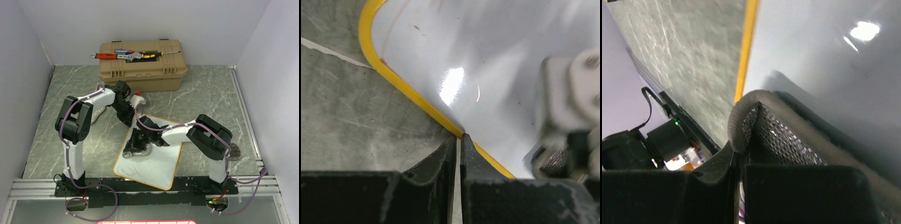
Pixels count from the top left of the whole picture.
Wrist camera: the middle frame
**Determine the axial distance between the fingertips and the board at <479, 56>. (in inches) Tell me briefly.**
Along the gripper's pointing direction, the board at <479, 56> lies ahead of the fingertips by 1.2in.

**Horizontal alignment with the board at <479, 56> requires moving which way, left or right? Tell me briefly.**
The board at <479, 56> lies to the gripper's right.

